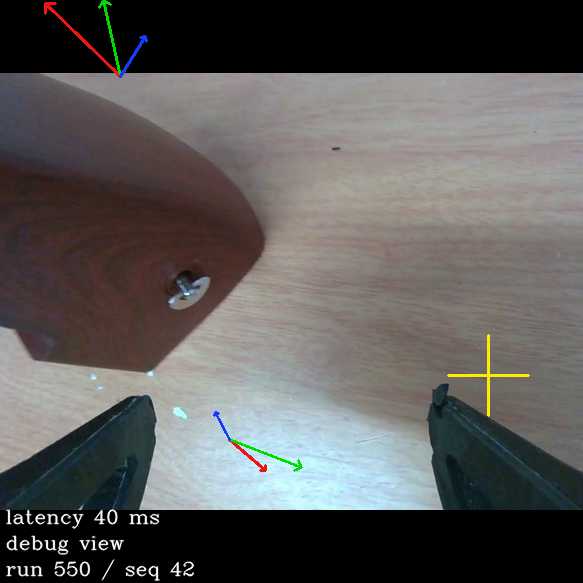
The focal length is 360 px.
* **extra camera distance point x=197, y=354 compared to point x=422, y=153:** 2.6 cm
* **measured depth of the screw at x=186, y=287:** 15.5 cm
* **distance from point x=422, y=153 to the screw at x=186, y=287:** 12.5 cm
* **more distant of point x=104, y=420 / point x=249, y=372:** Point x=249, y=372
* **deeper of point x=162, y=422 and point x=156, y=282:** Point x=162, y=422
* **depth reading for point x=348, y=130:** 18.1 cm
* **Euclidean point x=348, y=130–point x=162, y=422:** 18.4 cm
